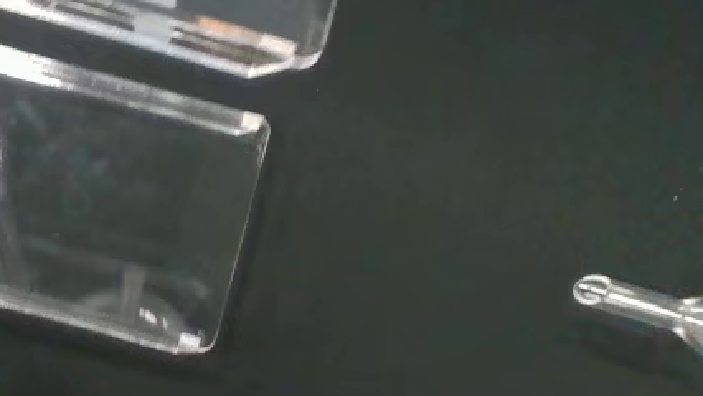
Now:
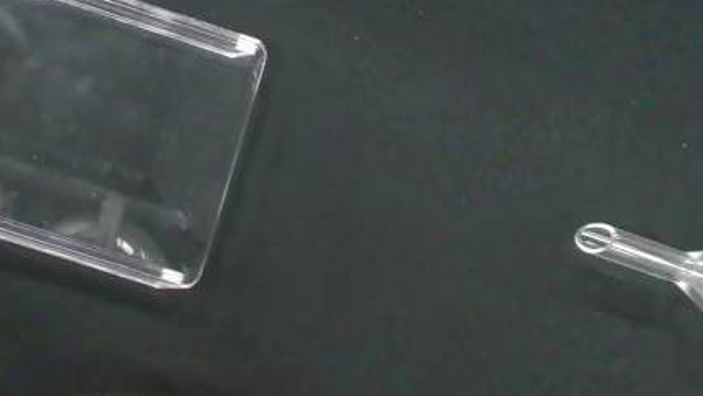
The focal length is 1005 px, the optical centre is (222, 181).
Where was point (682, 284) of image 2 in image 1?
[679, 331]
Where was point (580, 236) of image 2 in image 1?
[577, 288]
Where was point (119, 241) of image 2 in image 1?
[140, 311]
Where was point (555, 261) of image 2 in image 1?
[556, 312]
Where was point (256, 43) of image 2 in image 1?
[260, 120]
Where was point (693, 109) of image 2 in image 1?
[681, 161]
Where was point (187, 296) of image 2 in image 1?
[204, 358]
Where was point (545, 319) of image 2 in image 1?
[548, 368]
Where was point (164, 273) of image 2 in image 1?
[182, 338]
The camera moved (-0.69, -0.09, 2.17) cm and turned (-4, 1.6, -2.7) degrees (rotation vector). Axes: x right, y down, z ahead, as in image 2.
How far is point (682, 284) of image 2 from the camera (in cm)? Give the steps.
Same point in image 1: (679, 331)
Lens distortion: small
With the camera's turn undone = (679, 331) rotated by (4, -1.6, 2.7) degrees = (636, 279)
Parallax in x = 636 - 682 = -46 px
Pixels from centre = 636 - 222 = 414 px
Depth = (focal length * move right - pixels from centre * move ahead) / parallax = (1005 * (-0.69) - 414 * 2.17) / (-46) = (-693.45 - 898.38) / (-46) = -1591.83 / (-46) = 34.6 cm
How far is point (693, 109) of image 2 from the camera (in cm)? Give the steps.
Same point in image 1: (681, 161)
Lens distortion: small
With the camera's turn undone = (681, 161) rotated by (4, -1.6, 2.7) degrees = (651, 112)
Parallax in x = 651 - 693 = -42 px
Pixels from centre = 651 - 222 = 429 px
Depth = (focal length * move right - pixels from centre * move ahead) / parallax = (1005 * (-0.69) - 429 * 2.17) / (-42) = (-693.45 - 930.93) / (-42) = -1624.38 / (-42) = 38.7 cm
